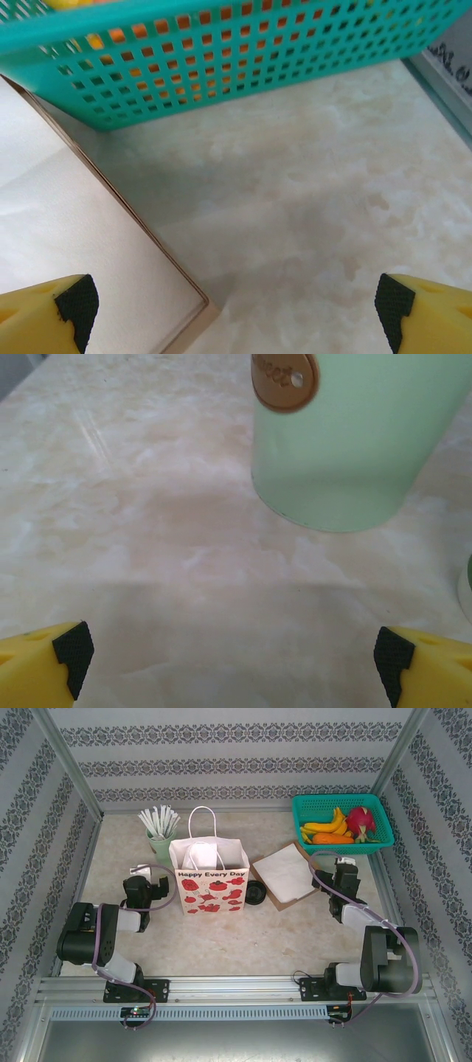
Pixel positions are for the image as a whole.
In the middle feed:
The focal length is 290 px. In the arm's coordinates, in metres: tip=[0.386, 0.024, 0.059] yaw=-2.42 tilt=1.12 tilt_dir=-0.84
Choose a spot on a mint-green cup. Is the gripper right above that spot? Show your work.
Mint-green cup: at (346, 442)
Where the gripper would land: (235, 674)
Offset right in the picture ≈ 0.050 m
Offset up in the picture ≈ 0.078 m
Picture right, in the arm's axes = (cos(yaw), sin(yaw)) = (cos(-2.42), sin(-2.42)) = (-0.751, -0.661)
Picture up, in the arm's axes = (-sin(yaw), cos(yaw)) = (0.661, -0.751)
Move = offset right × picture right + offset up × picture up = 0.050 × (-0.751, -0.661) + 0.078 × (0.661, -0.751) = (0.014, -0.092) m
Goal = tip + move = (0.386, 0.024) + (0.014, -0.092) = (0.400, -0.068) m
Distance to move = √(0.014² + (-0.092)²) = 0.093 m
Lined up (within 0.02 m)? 0.093 ≥ 0.02, so no
